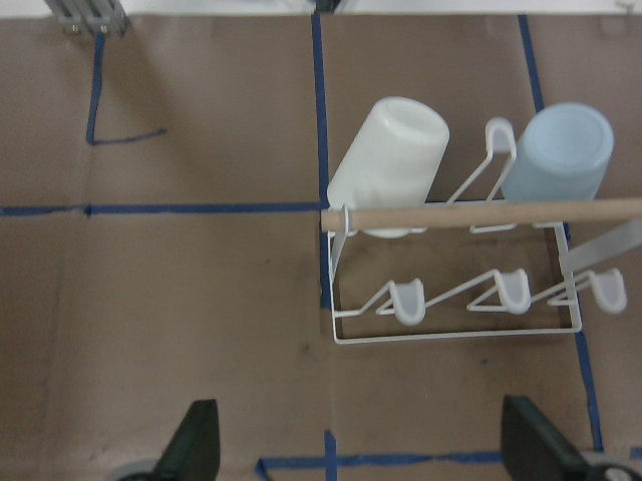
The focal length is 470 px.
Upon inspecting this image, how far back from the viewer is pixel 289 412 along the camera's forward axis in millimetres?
422

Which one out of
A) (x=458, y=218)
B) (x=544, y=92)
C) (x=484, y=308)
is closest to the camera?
(x=458, y=218)

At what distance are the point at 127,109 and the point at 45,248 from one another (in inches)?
6.29

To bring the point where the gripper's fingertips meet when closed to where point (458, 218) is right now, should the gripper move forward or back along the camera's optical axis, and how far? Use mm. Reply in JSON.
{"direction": "forward", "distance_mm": 145}

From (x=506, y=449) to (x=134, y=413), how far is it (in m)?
0.37

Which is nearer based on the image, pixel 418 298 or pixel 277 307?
pixel 418 298

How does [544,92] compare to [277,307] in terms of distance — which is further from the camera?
[544,92]

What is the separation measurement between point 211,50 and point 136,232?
0.682ft

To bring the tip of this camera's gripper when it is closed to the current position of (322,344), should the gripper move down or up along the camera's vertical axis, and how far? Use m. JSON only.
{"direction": "down", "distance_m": 0.039}

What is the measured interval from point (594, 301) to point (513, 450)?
0.37m

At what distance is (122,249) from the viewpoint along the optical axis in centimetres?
45.0

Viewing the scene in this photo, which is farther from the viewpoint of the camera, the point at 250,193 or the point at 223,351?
the point at 250,193

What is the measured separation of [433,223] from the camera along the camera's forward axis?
1.008ft

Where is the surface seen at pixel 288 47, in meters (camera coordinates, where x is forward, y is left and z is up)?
(0.496, 0.037, 0.205)

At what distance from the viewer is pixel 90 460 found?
0.41m

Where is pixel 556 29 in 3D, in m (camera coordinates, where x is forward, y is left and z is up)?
(0.506, -0.254, 0.230)

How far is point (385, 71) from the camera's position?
0.49m

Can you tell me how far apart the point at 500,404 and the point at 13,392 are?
444mm

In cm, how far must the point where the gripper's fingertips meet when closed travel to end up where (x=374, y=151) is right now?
23.4

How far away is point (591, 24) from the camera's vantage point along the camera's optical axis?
1.666ft

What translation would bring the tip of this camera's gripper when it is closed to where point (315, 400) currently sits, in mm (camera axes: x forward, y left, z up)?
(264, 19, -88)

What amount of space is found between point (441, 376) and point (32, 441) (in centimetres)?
37.3

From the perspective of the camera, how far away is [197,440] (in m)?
0.12

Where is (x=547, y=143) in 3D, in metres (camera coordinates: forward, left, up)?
(0.328, -0.157, 0.068)

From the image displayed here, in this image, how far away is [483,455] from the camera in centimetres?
41.7

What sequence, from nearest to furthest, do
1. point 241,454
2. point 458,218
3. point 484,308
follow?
1. point 458,218
2. point 241,454
3. point 484,308

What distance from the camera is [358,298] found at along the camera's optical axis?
44.4 centimetres
